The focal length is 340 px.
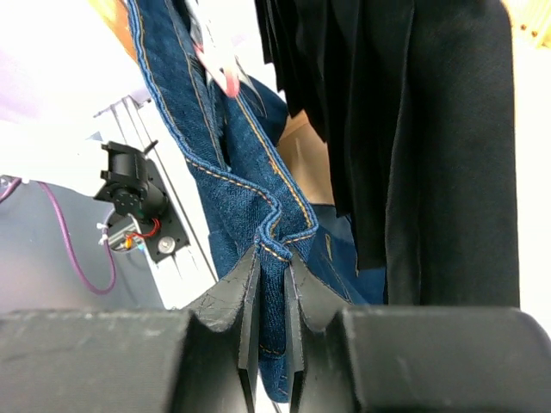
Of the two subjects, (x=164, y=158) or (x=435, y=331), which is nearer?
(x=435, y=331)

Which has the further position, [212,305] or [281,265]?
[281,265]

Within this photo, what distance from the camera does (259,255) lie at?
123mm

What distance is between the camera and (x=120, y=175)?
47.0cm

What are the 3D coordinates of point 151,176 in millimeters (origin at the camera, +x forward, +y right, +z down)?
(630, -227, -53)

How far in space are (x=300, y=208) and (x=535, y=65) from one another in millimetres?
589

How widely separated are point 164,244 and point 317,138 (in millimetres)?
313

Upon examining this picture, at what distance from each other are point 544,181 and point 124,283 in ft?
2.139

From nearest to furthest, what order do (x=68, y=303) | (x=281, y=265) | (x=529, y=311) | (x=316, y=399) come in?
1. (x=316, y=399)
2. (x=281, y=265)
3. (x=529, y=311)
4. (x=68, y=303)

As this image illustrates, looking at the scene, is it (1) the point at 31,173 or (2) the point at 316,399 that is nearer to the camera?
(2) the point at 316,399

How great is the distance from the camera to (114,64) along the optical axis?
2.191ft

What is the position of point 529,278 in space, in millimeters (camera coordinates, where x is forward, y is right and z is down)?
(424, 323, 92)

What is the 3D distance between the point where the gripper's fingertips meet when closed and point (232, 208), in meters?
0.024

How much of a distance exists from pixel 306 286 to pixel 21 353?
0.072 m

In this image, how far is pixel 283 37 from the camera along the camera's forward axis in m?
0.346

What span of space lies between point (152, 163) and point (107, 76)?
8.43 inches

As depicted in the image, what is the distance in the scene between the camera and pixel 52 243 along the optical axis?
0.629 m

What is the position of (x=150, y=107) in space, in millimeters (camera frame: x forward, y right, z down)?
(708, -259, -206)

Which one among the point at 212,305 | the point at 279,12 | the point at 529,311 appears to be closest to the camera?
the point at 212,305

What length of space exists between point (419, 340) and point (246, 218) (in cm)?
12.5

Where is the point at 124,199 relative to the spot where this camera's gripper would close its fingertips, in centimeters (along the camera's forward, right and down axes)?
(34.4, -21.5, -2.8)

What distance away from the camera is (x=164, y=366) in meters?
0.033

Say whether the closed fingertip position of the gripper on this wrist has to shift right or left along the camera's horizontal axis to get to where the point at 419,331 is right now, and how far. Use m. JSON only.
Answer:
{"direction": "right", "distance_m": 0.017}

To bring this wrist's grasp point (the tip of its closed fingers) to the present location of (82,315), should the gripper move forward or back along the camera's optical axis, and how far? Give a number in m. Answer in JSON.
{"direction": "back", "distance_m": 0.116}

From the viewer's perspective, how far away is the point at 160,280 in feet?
1.794

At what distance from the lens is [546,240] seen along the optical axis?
43.6 cm

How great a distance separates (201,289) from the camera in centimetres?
52.5
